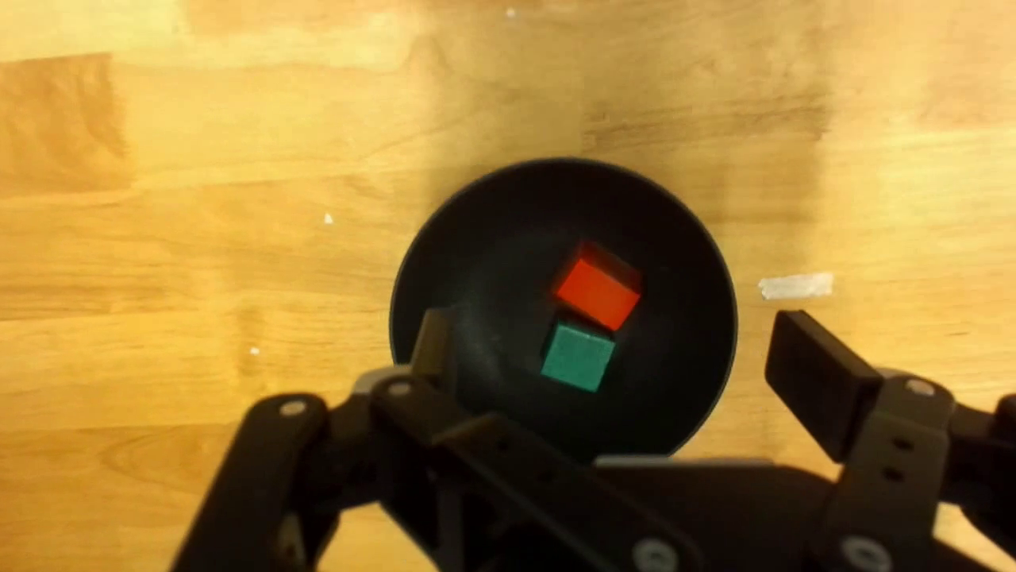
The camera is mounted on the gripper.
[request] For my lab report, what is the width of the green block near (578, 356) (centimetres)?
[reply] 3.5 cm
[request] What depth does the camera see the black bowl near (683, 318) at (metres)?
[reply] 0.325 m
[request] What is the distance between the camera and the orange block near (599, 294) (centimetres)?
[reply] 31.2 cm
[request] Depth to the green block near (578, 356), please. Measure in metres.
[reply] 0.329 m
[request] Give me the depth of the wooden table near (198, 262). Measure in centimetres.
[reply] 36.0 cm
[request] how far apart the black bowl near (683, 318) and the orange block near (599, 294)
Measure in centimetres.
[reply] 5.2 cm
